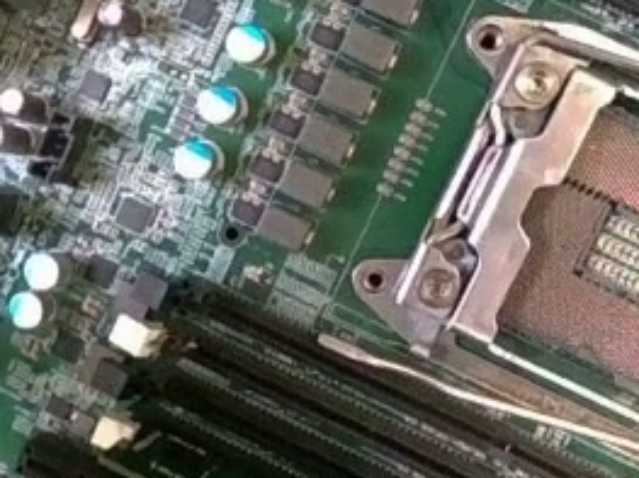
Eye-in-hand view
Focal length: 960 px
**Question:** Looking at this photo, what's the depth of the spot at pixel (108, 294), in m? Reply in plain English.
**Answer:** The distance between the lens and the spot at pixel (108, 294) is 0.212 m.

**Question:** Is the spot at pixel (3, 61) more distant from the camera than 0.1 m?
**Answer:** Yep.

**Question:** the depth at the spot at pixel (86, 454), in m? Reply in plain English.
**Answer:** Relative to the camera, the spot at pixel (86, 454) sits at a depth of 0.210 m.

**Question:** Distance, the spot at pixel (302, 64) to the spot at pixel (66, 190), in m? Reply in plain English.
**Answer:** The vector from the spot at pixel (302, 64) to the spot at pixel (66, 190) has a length of 0.059 m.

**Question:** Report the depth value at the spot at pixel (615, 350). Use m. Reply in plain English.
**Answer:** The camera depth at the spot at pixel (615, 350) is 0.195 m.

**Question:** How far does the camera sit from the spot at pixel (66, 190), in m? Reply in plain English.
**Answer:** In camera coordinates, the spot at pixel (66, 190) has a depth of 0.213 m.

**Question:** Tell me the distance from the camera to the spot at pixel (348, 236). Use m. Reply in plain English.
**Answer:** Seen from the camera, the spot at pixel (348, 236) lies at a depth of 0.204 m.

**Question:** I'm checking: the spot at pixel (302, 64) further than 0.1 m from the camera?
**Answer:** Yep.

